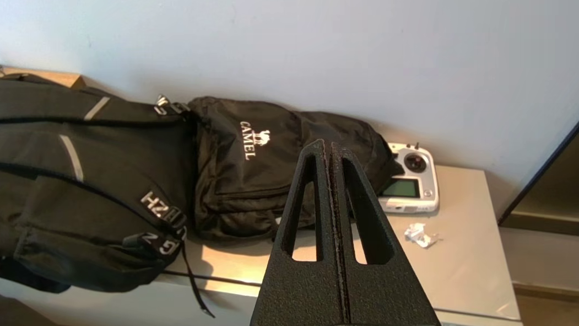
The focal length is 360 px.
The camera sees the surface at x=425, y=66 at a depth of 0.63 meters.
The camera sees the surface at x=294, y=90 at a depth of 0.71 meters.
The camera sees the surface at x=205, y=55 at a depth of 0.69 meters.
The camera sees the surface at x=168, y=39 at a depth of 0.67 meters.
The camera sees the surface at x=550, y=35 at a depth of 0.56 meters.
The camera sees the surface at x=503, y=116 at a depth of 0.68 meters.
